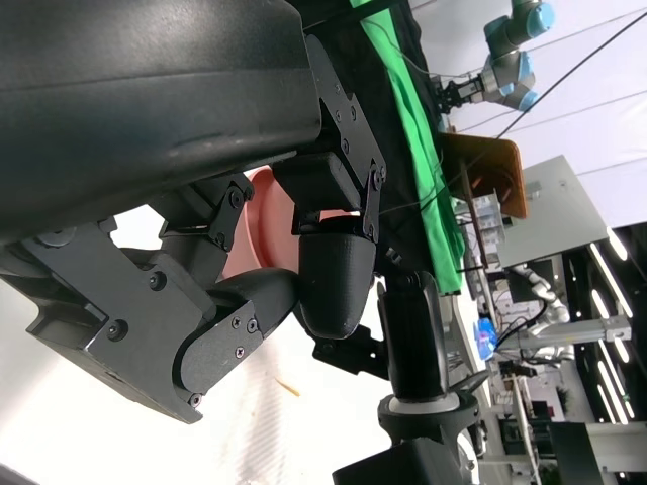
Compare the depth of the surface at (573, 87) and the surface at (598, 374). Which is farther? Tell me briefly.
The surface at (598, 374).
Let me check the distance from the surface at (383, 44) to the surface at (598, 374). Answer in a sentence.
That's roughly 165.2 in.
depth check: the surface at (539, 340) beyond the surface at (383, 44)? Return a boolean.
True
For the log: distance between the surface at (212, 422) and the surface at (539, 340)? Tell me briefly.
Close to 110.3 in.
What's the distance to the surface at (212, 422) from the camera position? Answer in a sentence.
I'd say 11.2 in.
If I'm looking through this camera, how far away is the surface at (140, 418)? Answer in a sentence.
The surface at (140, 418) sits about 9.2 in away.
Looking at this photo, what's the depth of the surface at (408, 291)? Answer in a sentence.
The surface at (408, 291) sits about 9.8 in away.
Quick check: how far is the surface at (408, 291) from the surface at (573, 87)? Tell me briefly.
Roughly 81.9 in in a straight line.
